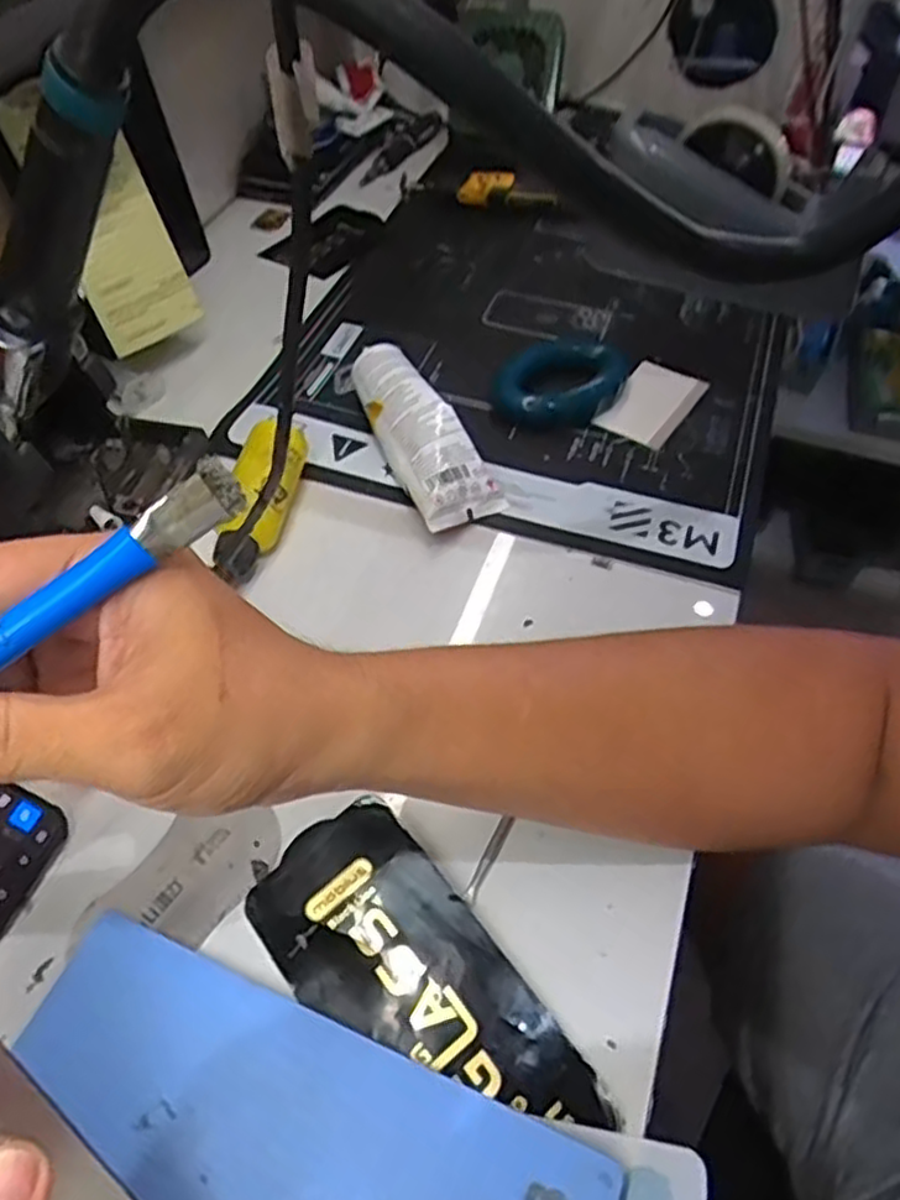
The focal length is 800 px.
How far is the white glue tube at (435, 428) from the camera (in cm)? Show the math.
Edge pixels: (364, 348), (471, 522)
Physical span ≈ 12.7 cm
Apparent span = sqrt((471 - 364)^2 + (522 - 348)^2) = 204 px
Depth = focal length * physical span / apparent span = 800 * 12.7 / 204 = 49.8 cm
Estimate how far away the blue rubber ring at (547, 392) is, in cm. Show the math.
Edge pixels: (493, 385), (624, 384)
Physical span ≈ 8.7 cm
Apparent span = sqrt((624 - 493)^2 + (385 - 384)^2) = 131 px
Depth = focal length * physical span / apparent span = 800 * 8.7 / 131 = 53.1 cm
